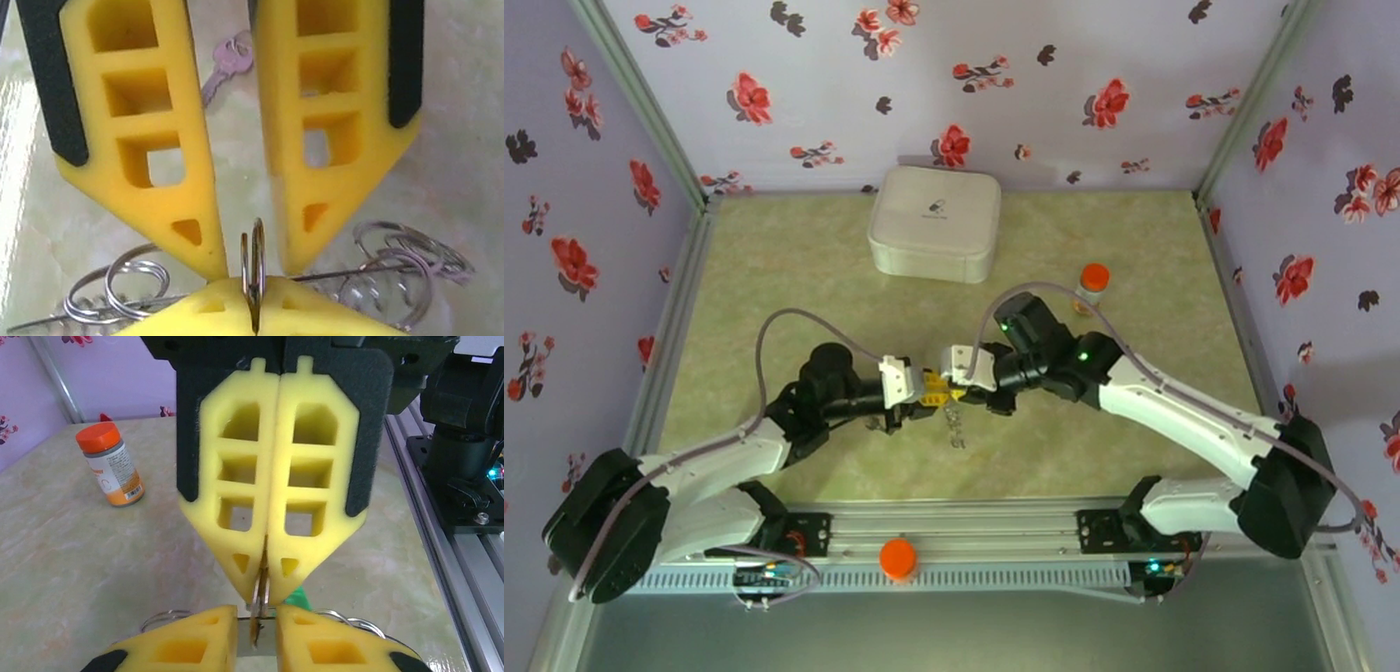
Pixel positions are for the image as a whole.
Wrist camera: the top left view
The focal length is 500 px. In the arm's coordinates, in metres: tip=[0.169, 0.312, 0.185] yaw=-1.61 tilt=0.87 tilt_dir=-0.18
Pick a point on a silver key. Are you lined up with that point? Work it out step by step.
Silver key: pixel (228, 64)
Spot straight below the gripper: (198, 325)
Gap right in the picture ≈ 0.014 m
Gap up in the picture ≈ 0.146 m
Picture right, in the arm's axes = (cos(yaw), sin(yaw)) = (cos(-1.61), sin(-1.61)) = (-0.039, -0.999)
Picture up, in the arm's axes = (-sin(yaw), cos(yaw)) = (0.999, -0.039)
Move = gap right × picture right + gap up × picture up = 0.014 × (-0.039, -0.999) + 0.146 × (0.999, -0.039) = (0.145, -0.020) m
Goal = tip + move = (0.169, 0.312) + (0.145, -0.020) = (0.314, 0.292) m
Length of the move = √(0.145² + (-0.020)²) = 0.146 m
Lined up (within 0.02 m)? 0.146 ≥ 0.02, so no
